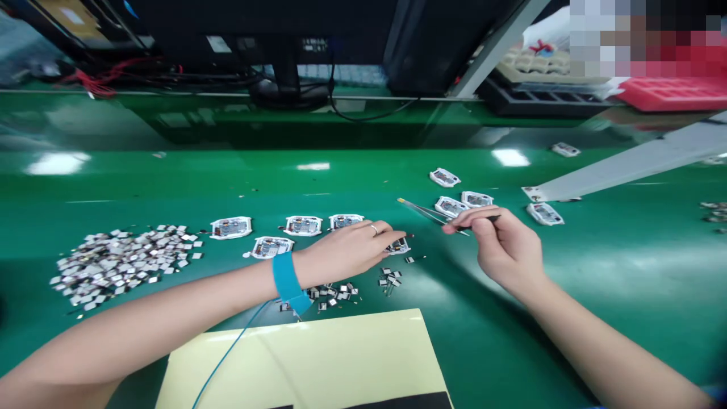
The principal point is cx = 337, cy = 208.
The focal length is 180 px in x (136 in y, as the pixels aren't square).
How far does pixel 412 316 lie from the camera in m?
0.204

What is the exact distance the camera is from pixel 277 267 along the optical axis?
0.544 ft

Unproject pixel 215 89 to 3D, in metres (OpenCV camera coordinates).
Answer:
(-0.292, -0.376, 0.420)

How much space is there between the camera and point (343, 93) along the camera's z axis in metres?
0.495

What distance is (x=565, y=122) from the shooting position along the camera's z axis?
46.5 centimetres

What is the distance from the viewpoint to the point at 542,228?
0.287 metres

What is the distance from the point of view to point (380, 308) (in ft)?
0.683

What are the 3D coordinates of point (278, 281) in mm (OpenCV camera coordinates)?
(-54, 87, 157)

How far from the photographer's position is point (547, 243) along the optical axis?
27.3cm

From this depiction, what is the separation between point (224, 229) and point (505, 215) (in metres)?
0.326

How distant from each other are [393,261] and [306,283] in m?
0.132

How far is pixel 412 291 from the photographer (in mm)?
221

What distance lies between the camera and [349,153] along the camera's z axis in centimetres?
71.4

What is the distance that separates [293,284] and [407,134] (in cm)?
74.0

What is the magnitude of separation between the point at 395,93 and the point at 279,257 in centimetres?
60.1

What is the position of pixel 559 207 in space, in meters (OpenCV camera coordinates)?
(0.394, -0.001, 0.313)
